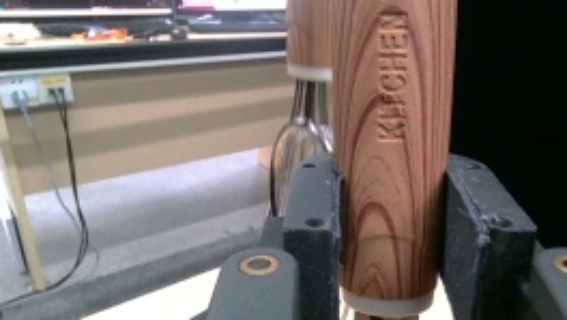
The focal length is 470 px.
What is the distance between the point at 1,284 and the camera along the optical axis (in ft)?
5.267

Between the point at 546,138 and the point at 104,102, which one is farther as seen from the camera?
the point at 104,102

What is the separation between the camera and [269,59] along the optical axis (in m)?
1.769

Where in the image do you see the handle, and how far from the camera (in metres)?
[394, 91], 0.092 metres

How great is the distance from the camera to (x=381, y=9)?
0.090 meters

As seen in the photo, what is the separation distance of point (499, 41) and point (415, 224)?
1276 millimetres

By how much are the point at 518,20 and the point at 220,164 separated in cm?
172.1

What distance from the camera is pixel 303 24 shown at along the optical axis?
0.504ft

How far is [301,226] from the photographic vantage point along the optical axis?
0.257 feet

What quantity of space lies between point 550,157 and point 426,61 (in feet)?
4.056

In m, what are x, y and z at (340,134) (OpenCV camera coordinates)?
(0.012, -0.005, 0.098)

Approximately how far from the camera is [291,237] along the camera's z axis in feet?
0.258

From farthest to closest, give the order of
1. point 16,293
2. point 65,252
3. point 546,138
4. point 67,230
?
point 67,230 → point 65,252 → point 16,293 → point 546,138

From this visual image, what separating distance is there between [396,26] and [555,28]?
3.989ft

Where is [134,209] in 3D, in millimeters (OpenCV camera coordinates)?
(-638, 218, 2108)

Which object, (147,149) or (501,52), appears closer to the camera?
(501,52)

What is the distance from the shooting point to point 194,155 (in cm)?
172.1

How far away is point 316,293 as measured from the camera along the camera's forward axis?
3.14 inches
